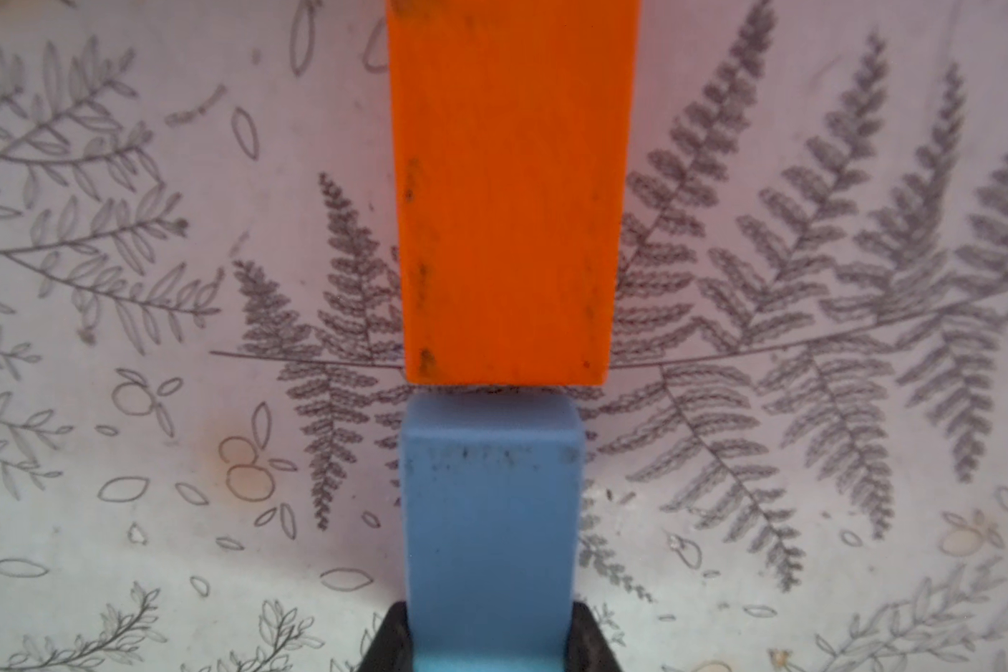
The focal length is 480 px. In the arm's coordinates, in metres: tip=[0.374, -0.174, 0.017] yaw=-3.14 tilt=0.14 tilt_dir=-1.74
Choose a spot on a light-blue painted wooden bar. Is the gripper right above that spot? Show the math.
Light-blue painted wooden bar: at (494, 513)
Where the gripper would land: (492, 620)
Offset right in the picture ≈ 0.000 m
Offset up in the picture ≈ 0.032 m
Picture right, in the arm's axes = (cos(yaw), sin(yaw)) = (cos(-3.14), sin(-3.14)) = (-1.000, -0.002)
Picture up, in the arm's axes = (-sin(yaw), cos(yaw)) = (0.002, -1.000)
Move = offset right * picture right + offset up * picture up = 0.000 * (-1.000, -0.002) + 0.032 * (0.002, -1.000) = (0.000, -0.032) m
Goal = tip + move = (0.374, -0.174) + (0.000, -0.032) = (0.374, -0.206) m
Distance to move = sqrt(0.000^2 + (-0.032)^2) = 0.032 m
Lined up (within 0.02 m)? 0.032 >= 0.02, so no
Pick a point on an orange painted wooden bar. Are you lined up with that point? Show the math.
Orange painted wooden bar: at (507, 162)
Where the gripper would land: (492, 620)
Offset right in the picture ≈ 0.002 m
Offset up in the picture ≈ 0.080 m
Picture right, in the arm's axes = (cos(yaw), sin(yaw)) = (cos(-3.14), sin(-3.14)) = (-1.000, -0.002)
Picture up, in the arm's axes = (-sin(yaw), cos(yaw)) = (0.002, -1.000)
Move = offset right * picture right + offset up * picture up = 0.002 * (-1.000, -0.002) + 0.080 * (0.002, -1.000) = (-0.002, -0.080) m
Goal = tip + move = (0.374, -0.174) + (-0.002, -0.080) = (0.372, -0.254) m
Distance to move = sqrt((-0.002)^2 + (-0.080)^2) = 0.080 m
Lined up (within 0.02 m)? 0.080 >= 0.02, so no
